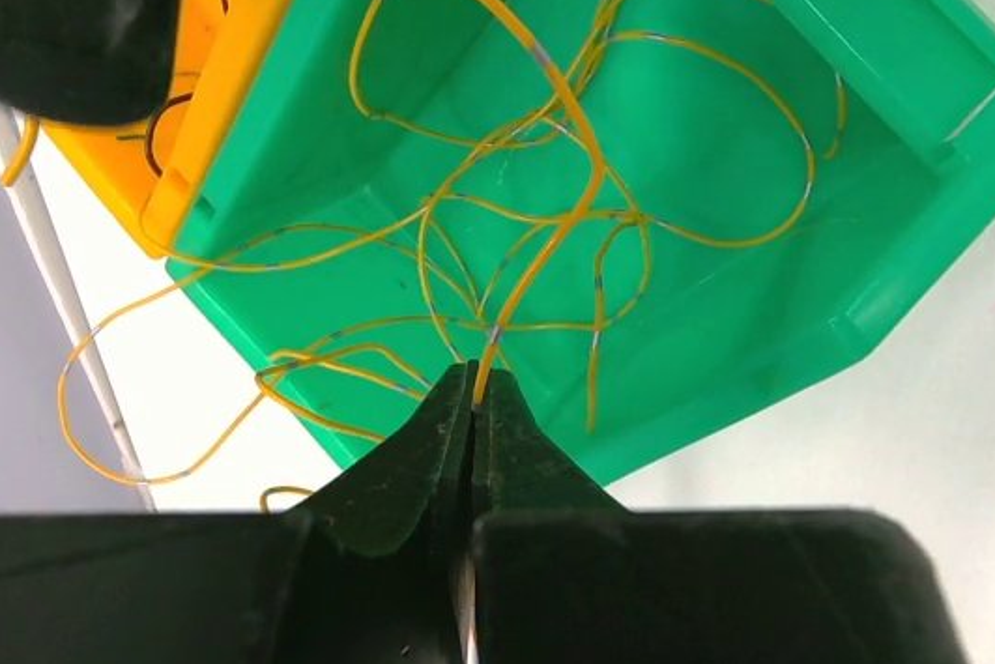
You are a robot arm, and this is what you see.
1. How far across, left or right, is the adjoining yellow bin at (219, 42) from the jaws? Tell me briefly.
Just about 58 mm left.
2. how far forward must the claw go to be level with the adjoining yellow bin
Tell me briefly.
Around 63 mm forward.
